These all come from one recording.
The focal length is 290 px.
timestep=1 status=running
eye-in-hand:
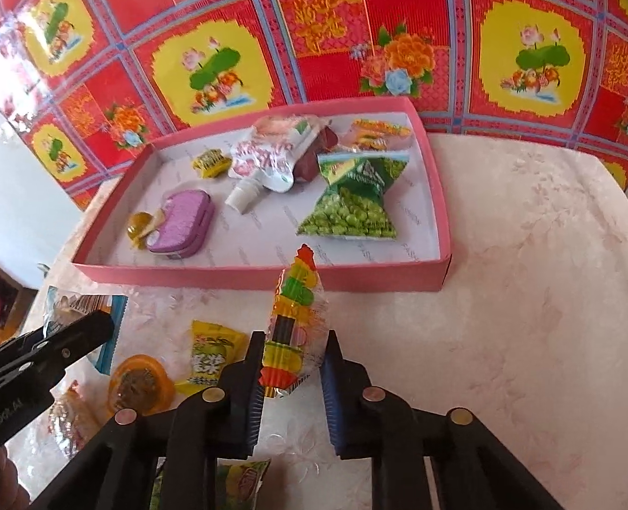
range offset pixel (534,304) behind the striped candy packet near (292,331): 39 mm
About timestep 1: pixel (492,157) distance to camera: 201 mm
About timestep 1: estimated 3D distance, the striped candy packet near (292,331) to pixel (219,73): 241 mm
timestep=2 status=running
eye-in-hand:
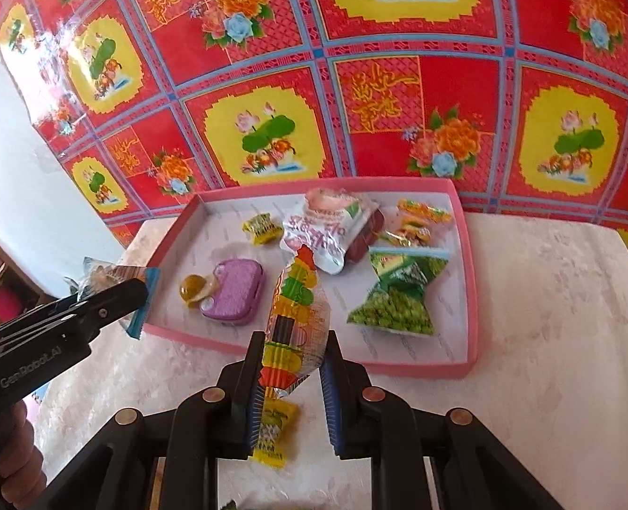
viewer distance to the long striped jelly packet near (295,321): 98 mm
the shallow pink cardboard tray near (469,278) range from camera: 176 mm
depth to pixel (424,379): 164 mm
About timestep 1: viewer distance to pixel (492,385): 112 mm
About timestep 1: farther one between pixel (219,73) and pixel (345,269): Pixel (219,73)
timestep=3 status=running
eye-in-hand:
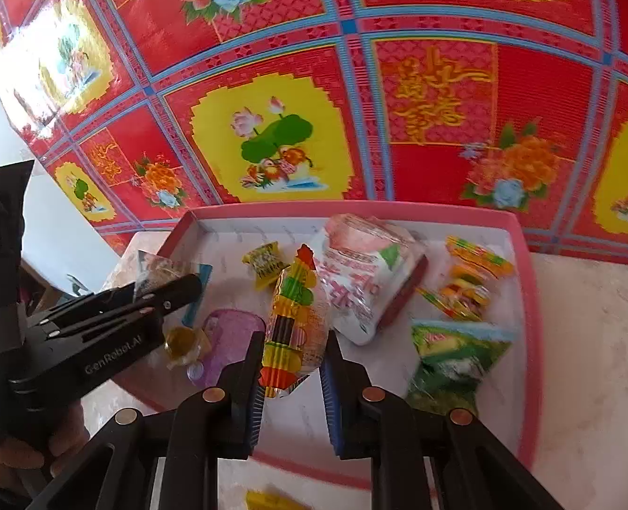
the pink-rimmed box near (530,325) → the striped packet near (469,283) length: 47 mm
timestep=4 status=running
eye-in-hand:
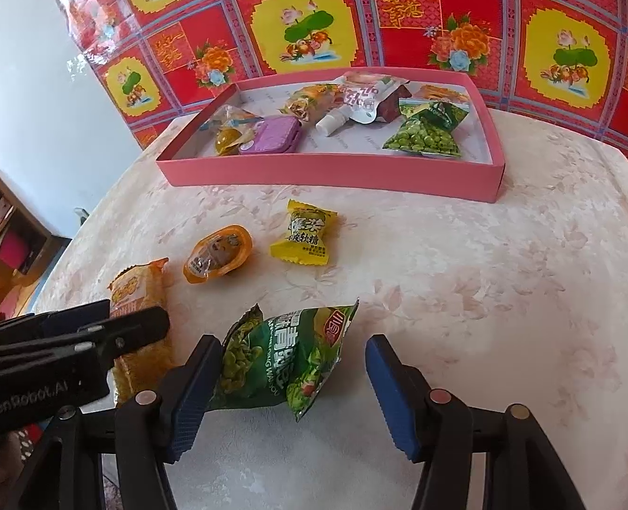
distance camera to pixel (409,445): 64 mm
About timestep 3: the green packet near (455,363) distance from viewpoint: 117 mm
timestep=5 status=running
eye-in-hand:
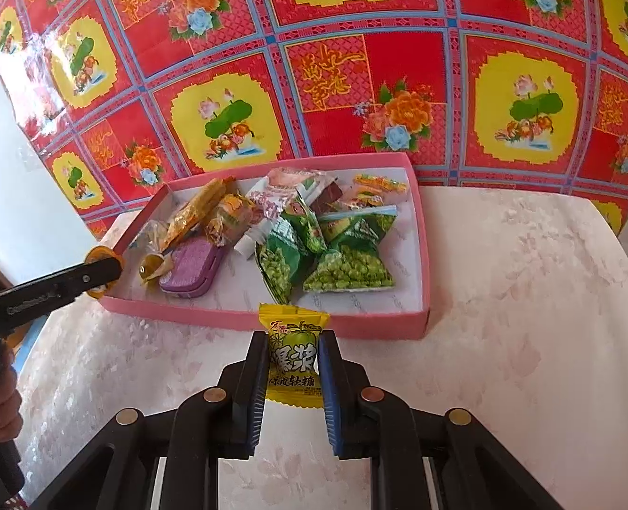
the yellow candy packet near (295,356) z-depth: 113 mm
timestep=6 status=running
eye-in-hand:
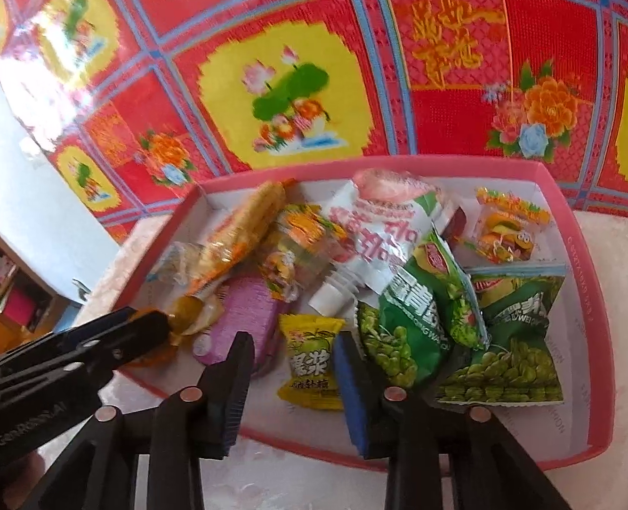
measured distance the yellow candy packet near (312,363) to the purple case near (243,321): 46 mm
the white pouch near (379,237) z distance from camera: 141 mm
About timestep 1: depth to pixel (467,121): 223 mm
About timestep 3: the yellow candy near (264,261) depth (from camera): 207 mm
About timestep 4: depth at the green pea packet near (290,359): 105 mm
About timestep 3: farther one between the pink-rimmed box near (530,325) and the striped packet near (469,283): The striped packet
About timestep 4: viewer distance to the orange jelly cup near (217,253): 165 mm
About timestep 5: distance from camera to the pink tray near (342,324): 155 mm
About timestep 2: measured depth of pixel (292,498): 128 mm
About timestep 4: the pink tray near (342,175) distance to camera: 191 mm
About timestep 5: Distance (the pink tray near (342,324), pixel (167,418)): 107 mm
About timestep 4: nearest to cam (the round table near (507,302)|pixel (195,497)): Pixel (195,497)
